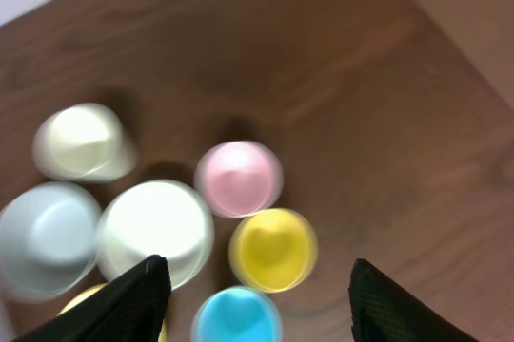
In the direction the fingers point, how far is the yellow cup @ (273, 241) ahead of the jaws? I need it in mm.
232 millimeters

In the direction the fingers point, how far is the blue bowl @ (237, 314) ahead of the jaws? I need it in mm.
183 millimeters

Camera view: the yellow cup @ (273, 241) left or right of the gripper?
right

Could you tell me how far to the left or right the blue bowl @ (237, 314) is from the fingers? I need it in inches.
left by 0.9 inches

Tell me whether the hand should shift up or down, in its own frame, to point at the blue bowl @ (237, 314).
down

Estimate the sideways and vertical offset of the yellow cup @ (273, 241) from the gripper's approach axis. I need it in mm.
right by 21 millimeters, down by 163 millimeters

